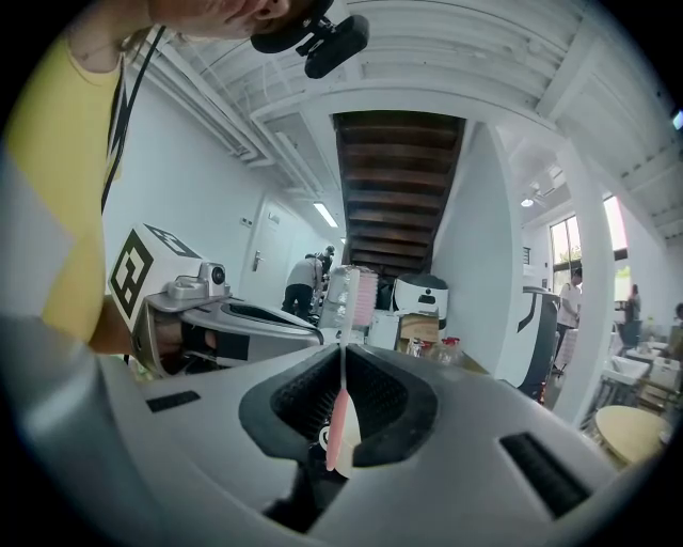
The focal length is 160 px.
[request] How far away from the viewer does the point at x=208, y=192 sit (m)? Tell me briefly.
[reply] The z-distance from the camera to the point at x=208, y=192 is 1.50 meters.
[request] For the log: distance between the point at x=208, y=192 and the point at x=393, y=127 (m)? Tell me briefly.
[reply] The real-world distance between the point at x=208, y=192 and the point at x=393, y=127 is approximately 2.17 meters.
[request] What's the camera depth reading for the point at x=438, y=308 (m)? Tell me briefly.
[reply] In this image, the depth of the point at x=438, y=308 is roughly 1.29 meters.
